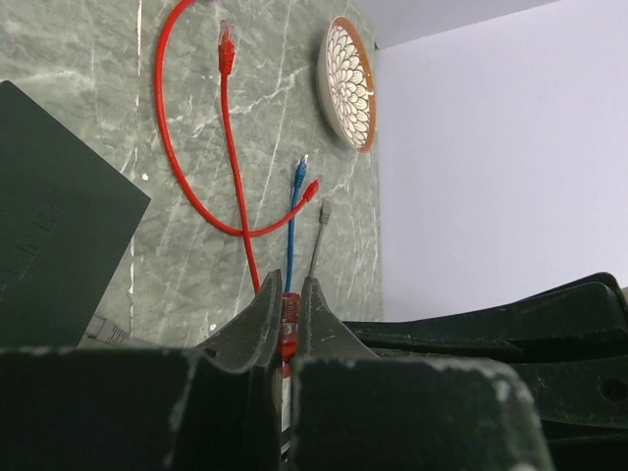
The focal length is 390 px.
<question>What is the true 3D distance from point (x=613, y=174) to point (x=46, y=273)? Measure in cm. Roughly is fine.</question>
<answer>Around 82 cm, point to point.</answer>
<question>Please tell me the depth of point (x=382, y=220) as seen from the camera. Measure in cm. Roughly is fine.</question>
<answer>Somewhere near 82 cm.</answer>
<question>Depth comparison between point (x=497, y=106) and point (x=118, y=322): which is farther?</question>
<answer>It would be point (x=497, y=106).</answer>
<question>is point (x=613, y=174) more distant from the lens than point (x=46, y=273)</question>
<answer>yes</answer>
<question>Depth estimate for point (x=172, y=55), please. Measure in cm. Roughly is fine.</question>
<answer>Roughly 32 cm from the viewpoint.</answer>
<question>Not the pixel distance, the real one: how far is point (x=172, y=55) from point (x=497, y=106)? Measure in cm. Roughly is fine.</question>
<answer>Approximately 66 cm.</answer>
